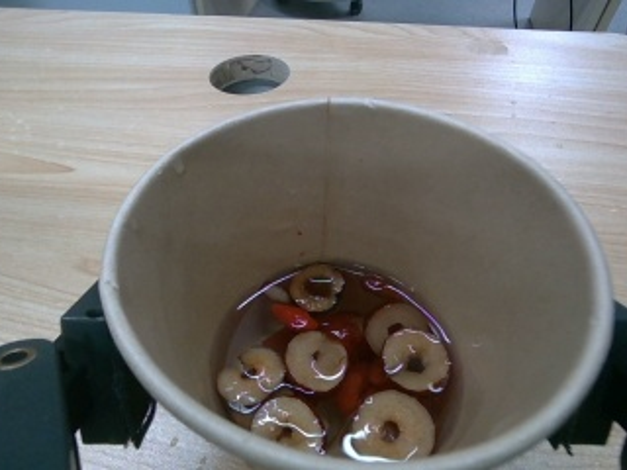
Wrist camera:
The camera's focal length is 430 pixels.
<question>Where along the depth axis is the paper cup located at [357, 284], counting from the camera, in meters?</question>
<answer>0.131</answer>
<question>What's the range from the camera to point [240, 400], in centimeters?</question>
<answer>9.6</answer>
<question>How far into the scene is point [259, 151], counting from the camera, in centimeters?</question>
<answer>9.7</answer>
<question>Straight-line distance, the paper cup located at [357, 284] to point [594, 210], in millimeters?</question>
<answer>121</answer>
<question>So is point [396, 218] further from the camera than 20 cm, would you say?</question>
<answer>No.</answer>
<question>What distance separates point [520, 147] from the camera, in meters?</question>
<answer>0.213</answer>
